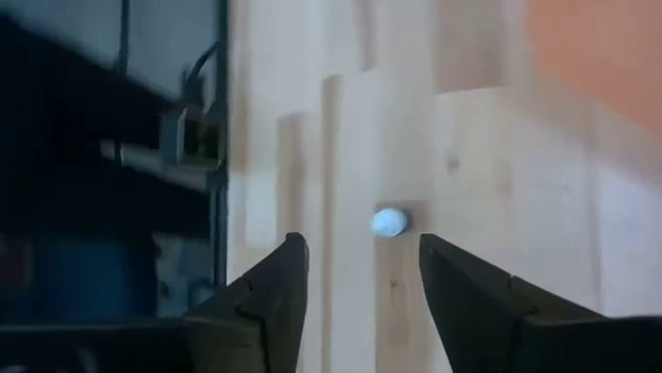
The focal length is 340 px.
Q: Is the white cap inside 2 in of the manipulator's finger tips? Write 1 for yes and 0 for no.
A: 0
